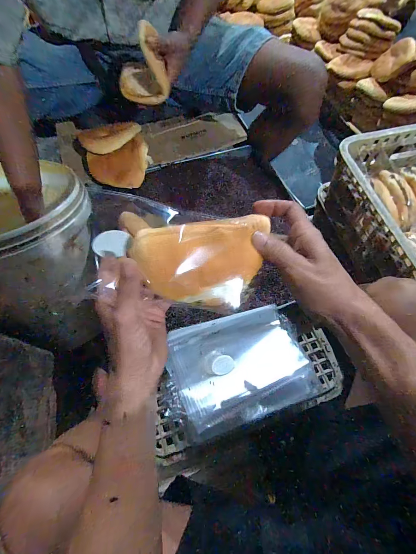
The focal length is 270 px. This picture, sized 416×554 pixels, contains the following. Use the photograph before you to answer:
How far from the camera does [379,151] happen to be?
603 mm

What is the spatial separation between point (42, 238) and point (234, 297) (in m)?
0.381

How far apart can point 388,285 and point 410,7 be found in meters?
2.053

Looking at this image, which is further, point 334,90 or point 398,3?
point 398,3

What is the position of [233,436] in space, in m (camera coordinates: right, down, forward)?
(0.040, 0.249, 0.422)

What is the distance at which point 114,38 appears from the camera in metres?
0.574

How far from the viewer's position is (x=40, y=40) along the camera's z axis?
553 millimetres

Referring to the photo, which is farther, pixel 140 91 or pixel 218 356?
pixel 140 91

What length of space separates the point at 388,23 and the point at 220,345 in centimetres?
135.6

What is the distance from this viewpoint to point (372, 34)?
1.004 meters

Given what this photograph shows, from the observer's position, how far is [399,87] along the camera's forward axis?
0.905 metres

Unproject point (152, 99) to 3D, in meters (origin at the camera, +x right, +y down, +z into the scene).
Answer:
(-0.114, -0.363, 0.554)

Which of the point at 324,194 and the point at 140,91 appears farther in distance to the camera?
the point at 324,194

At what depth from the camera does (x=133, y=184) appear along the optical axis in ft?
2.039

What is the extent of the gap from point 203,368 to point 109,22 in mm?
712

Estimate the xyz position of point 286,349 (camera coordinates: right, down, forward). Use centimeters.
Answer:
(14.3, 13.2, 49.3)

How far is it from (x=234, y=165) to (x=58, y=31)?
45.6 cm

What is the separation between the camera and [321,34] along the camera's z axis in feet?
3.739

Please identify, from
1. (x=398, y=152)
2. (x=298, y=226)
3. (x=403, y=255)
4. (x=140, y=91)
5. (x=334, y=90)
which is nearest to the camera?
(x=298, y=226)

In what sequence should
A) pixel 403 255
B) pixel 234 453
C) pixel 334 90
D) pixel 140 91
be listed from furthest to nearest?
pixel 334 90 > pixel 140 91 > pixel 403 255 > pixel 234 453

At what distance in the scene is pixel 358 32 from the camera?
39.87 inches

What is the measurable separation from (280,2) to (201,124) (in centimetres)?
109.3

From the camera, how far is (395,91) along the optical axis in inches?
35.86
